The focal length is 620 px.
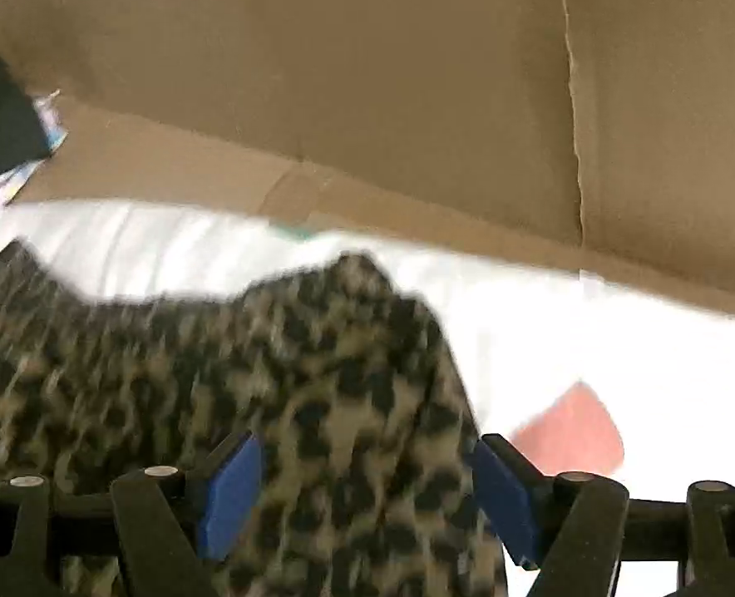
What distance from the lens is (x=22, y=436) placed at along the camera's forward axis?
28.1cm

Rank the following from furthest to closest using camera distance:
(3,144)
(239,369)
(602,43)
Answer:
(3,144)
(239,369)
(602,43)

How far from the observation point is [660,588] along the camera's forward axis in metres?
0.209

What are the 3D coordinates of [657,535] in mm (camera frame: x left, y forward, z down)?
(-44, 82, 36)

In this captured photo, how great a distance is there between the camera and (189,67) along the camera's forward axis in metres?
0.445

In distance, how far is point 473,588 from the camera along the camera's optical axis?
0.221 meters

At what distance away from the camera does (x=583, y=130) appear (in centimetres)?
28.5

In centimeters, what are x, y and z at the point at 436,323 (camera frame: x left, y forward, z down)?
(-3.3, 29.1, 1.2)

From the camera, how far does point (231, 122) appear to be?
470 millimetres

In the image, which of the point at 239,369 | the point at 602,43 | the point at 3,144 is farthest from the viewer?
the point at 3,144

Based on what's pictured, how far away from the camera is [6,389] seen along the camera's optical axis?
0.300 m

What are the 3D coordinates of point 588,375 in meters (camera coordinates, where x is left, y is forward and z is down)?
(-0.106, 0.283, 0.037)

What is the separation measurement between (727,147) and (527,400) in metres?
0.152

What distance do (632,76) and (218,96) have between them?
320 mm

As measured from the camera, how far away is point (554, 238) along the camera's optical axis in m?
0.357

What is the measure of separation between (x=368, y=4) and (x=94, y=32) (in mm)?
305

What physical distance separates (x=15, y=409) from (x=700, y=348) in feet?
1.170

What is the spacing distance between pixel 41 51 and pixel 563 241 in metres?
0.549

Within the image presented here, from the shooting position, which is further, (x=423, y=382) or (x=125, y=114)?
(x=125, y=114)

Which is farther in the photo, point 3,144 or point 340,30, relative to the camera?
point 3,144

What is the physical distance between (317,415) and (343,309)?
0.058 metres

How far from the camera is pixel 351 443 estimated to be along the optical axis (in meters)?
0.261
